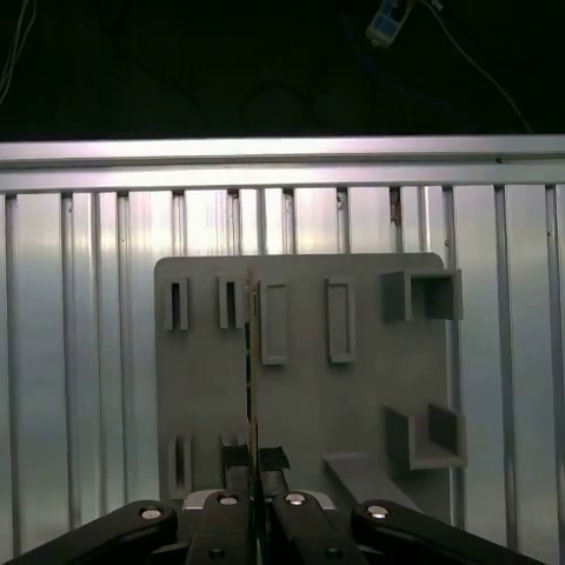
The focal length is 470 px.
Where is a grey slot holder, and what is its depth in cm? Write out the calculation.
Location: (430, 441)
Edge pixels: (385, 438), (463, 434)
Span in the image = √((463 - 385)² + (438 - 434)²) = 78 px
Actual span ≈ 5.0 cm
Depth = focal length · actual span / span in the image = 470 · 5.0 / 78 = 30.1 cm
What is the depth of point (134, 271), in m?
0.334
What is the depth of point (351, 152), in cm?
34.0
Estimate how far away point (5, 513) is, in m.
0.326
